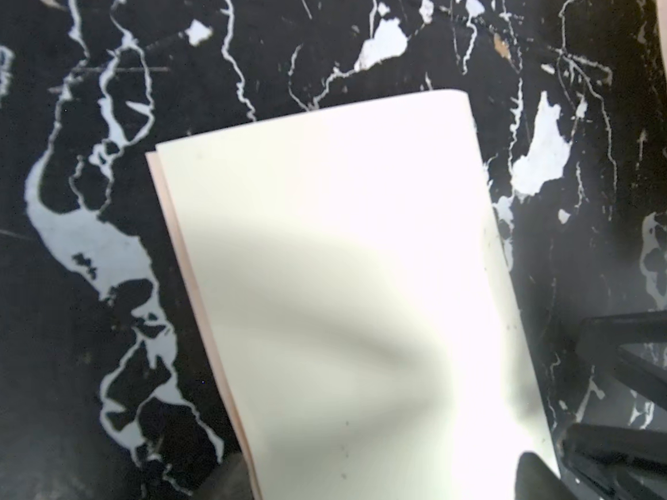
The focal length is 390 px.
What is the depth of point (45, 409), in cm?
8.8
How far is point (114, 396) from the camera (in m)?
0.094
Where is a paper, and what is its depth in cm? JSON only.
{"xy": [336, 237], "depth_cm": 11.7}
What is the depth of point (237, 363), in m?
0.105
